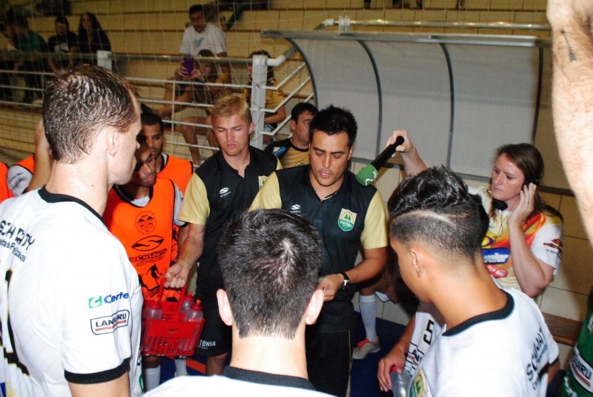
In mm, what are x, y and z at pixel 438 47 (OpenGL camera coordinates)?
(1312, 1397, -4170)

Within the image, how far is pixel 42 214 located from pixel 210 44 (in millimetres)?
6265

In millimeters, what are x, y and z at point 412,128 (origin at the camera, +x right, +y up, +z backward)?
(1248, 753, -4853)

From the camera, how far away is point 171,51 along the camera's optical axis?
28.8 ft

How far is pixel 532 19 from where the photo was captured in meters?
5.53

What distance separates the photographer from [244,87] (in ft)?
17.1

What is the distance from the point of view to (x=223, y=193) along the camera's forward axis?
3471 millimetres

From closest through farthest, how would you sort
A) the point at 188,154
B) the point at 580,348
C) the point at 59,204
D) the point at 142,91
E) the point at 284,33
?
the point at 59,204 → the point at 580,348 → the point at 284,33 → the point at 188,154 → the point at 142,91

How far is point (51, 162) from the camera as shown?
2986 millimetres

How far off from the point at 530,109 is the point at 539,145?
1.14 ft

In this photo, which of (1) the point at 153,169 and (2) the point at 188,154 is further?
(2) the point at 188,154

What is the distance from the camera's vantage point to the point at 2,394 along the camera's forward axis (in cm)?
176

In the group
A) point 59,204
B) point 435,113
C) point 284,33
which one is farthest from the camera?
point 435,113

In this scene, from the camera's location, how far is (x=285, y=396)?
981 millimetres

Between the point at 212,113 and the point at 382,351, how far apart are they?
306 centimetres

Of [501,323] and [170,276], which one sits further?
[170,276]

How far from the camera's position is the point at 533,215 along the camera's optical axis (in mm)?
3007

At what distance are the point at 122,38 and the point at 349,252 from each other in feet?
27.7

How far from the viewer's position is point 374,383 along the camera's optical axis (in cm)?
426

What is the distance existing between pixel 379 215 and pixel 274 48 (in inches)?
205

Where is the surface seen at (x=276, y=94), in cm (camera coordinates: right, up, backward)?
(-28, 143, -626)

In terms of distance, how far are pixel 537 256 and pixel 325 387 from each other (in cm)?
162

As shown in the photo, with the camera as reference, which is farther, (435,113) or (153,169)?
(435,113)
